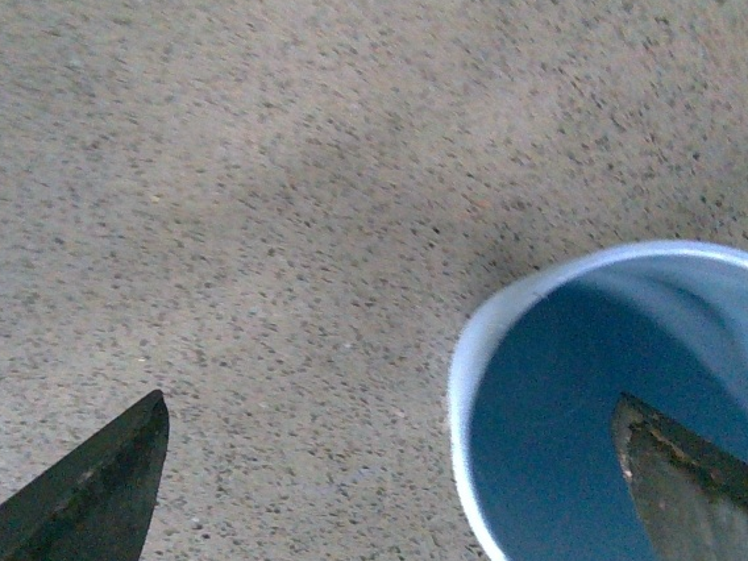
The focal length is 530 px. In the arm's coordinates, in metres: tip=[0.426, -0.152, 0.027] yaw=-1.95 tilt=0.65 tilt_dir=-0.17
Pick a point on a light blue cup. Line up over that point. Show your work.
Light blue cup: pixel (651, 319)
Going straight down, the gripper lands at: (398, 383)
Offset right in the image ≈ 0.074 m
Offset up in the image ≈ 0.023 m
Image right, in the arm's axes = (cos(yaw), sin(yaw)) = (cos(-1.95), sin(-1.95)) = (-0.370, -0.929)
Image up, in the arm's axes = (-sin(yaw), cos(yaw)) = (0.929, -0.370)
Move = offset right * image right + offset up * image up = 0.074 * (-0.370, -0.929) + 0.023 * (0.929, -0.370) = (-0.006, -0.077) m
Target = tip + move = (0.426, -0.152) + (-0.006, -0.077) = (0.420, -0.229) m
Distance to move = sqrt((-0.006)^2 + (-0.077)^2) = 0.077 m
Lined up already (within 0.02 m)? 0.077 >= 0.02, so no
